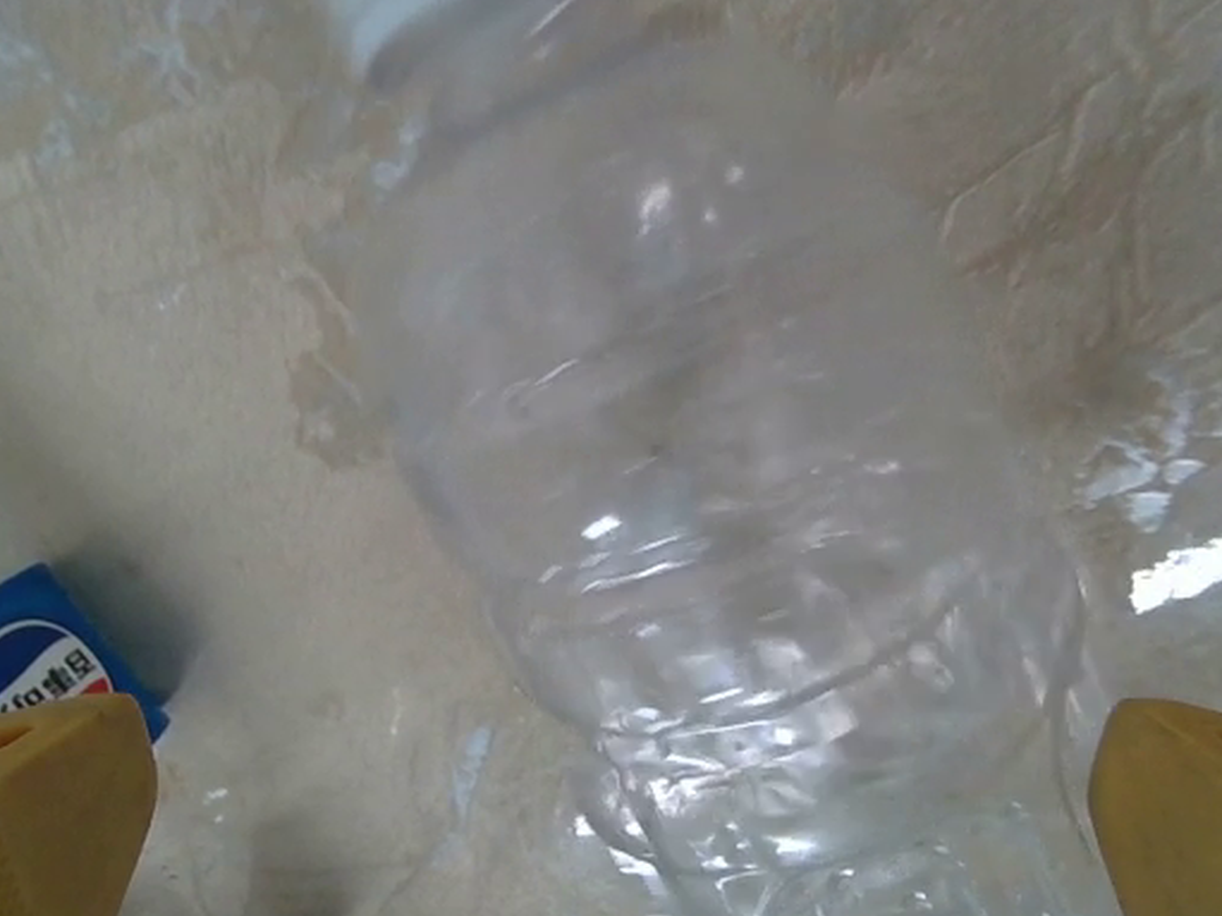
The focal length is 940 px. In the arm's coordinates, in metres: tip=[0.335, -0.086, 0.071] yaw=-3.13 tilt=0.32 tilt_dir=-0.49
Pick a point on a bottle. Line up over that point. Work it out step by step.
Bottle: pixel (706, 443)
Where the gripper would land: (727, 507)
Error right in the picture ≈ -0.004 m
Error up in the picture ≈ 0.011 m
Picture right, in the arm's axes = (cos(yaw), sin(yaw)) = (cos(-3.13), sin(-3.13)) = (-1.000, -0.012)
Picture up, in the arm's axes = (-sin(yaw), cos(yaw)) = (0.012, -1.000)
Move = error right × picture right + error up × picture up = -0.004 × (-1.000, -0.012) + 0.011 × (0.012, -1.000) = (0.004, -0.011) m
Target = tip + move = (0.335, -0.086) + (0.004, -0.011) = (0.339, -0.097) m
Distance to move = √(0.004² + (-0.011)²) = 0.012 m
Lined up before the move (within 0.02 m)? 0.012 < 0.02, so yes
